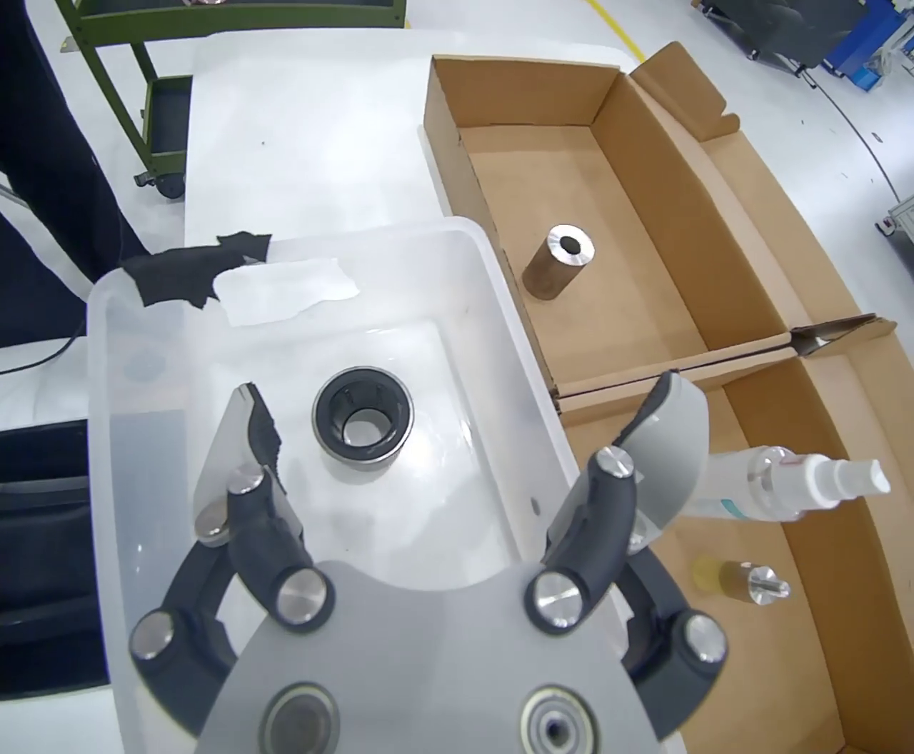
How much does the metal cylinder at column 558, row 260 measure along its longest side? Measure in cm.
around 6.3cm
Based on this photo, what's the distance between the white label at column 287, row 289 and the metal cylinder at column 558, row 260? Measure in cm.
around 18.8cm
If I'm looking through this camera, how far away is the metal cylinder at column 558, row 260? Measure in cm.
around 25.4cm
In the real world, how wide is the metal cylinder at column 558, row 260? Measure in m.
around 0.036m
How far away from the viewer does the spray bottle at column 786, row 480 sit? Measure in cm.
around 15.3cm
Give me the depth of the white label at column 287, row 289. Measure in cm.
around 19.5cm
